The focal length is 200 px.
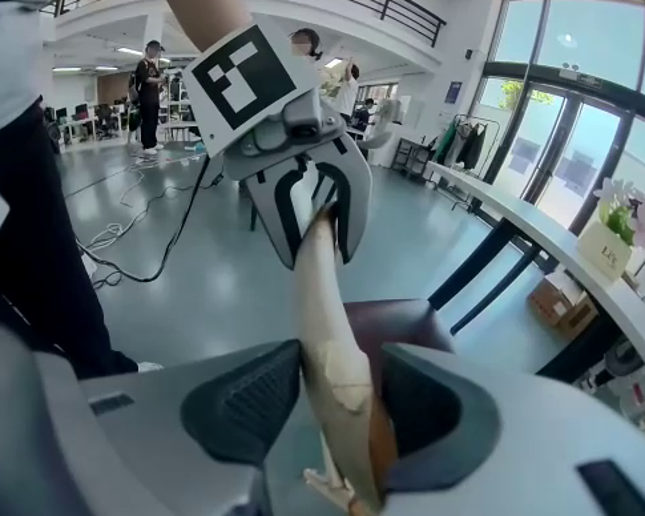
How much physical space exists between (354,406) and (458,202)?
3.97m

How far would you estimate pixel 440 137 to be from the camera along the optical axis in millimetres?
3055

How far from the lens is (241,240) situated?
1.26 metres

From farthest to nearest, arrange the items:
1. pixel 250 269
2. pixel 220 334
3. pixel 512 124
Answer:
pixel 512 124, pixel 250 269, pixel 220 334

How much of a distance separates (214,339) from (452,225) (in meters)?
2.74

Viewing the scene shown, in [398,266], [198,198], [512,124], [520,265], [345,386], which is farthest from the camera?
[512,124]

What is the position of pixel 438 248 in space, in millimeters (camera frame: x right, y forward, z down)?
(1090, 1705, -86)

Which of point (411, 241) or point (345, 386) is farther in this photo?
point (411, 241)

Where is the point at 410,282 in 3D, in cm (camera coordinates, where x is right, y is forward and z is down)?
(58.1, 125.3, 17.0)

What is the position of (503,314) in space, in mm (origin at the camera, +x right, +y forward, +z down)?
(1315, 1118, 442)

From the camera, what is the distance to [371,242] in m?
1.54

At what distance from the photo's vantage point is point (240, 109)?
0.335ft

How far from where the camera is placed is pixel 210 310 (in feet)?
2.80

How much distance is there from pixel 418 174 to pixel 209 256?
13.745 feet

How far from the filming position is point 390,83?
4265 millimetres

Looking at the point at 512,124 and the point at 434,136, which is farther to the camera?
the point at 434,136

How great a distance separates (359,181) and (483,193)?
311 mm

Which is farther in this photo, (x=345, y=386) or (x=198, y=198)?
(x=198, y=198)

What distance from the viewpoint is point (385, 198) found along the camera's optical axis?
95.86 inches

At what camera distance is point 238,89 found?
0.310ft

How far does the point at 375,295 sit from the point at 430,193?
3141 mm

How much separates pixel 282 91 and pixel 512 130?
4.14 m

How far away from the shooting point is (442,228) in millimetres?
2114
